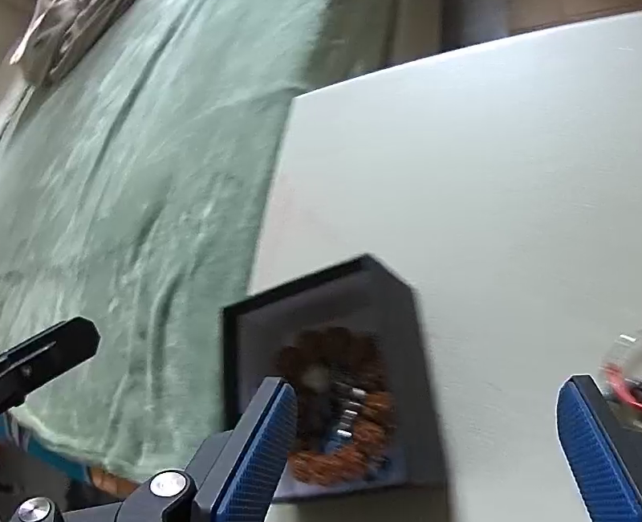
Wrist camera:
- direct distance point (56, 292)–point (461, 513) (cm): 59
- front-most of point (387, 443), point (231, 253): point (387, 443)
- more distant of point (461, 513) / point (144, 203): point (144, 203)
